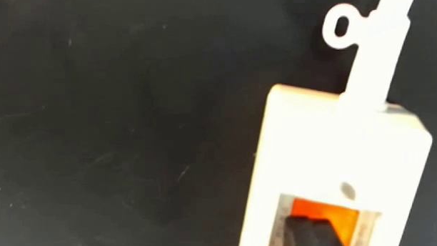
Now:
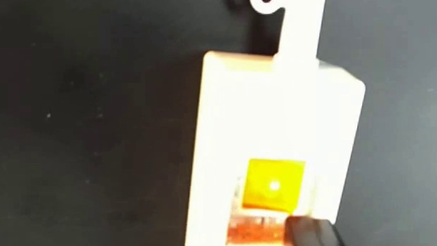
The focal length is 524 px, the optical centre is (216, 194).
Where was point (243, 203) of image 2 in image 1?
out of view
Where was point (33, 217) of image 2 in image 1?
out of view
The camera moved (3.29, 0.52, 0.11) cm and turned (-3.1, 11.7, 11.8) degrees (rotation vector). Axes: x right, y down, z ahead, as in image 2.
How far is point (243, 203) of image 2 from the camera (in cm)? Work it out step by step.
Match in image 1: out of view, so can't triangulate
Depth ~ 18.4 cm
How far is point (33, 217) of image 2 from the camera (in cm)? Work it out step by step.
Match in image 1: out of view, so can't triangulate
Depth ~ 21.5 cm
